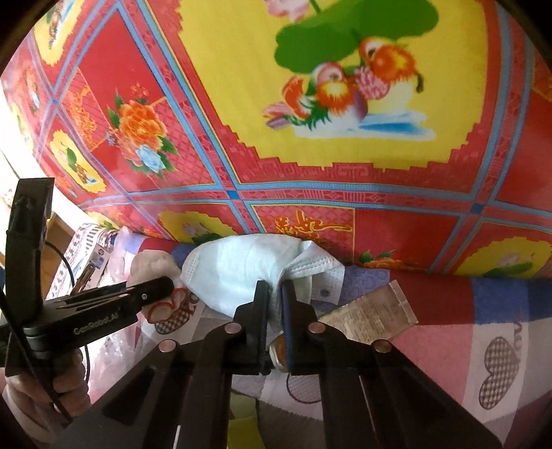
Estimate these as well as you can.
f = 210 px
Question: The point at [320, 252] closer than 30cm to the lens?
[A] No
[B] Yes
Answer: B

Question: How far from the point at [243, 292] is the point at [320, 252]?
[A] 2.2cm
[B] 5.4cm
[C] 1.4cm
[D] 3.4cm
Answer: B

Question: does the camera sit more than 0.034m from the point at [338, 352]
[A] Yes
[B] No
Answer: A

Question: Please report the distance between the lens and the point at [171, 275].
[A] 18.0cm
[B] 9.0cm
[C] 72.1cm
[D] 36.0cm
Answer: A

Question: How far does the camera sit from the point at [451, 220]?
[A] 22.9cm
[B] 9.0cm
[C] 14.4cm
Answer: B

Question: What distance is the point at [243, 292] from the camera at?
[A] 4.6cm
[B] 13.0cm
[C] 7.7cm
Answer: B

